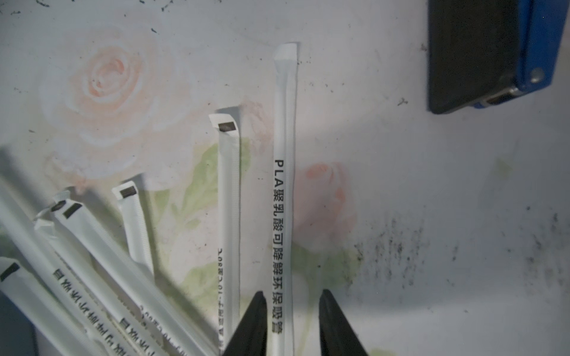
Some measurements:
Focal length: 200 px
Measured along the approach axis, the fingertips are short of the stapler at pixel (493, 40) by 5 centimeters.
In the left-right direction, the stapler at pixel (493, 40) is displaced from the claw by 9 centimeters right.
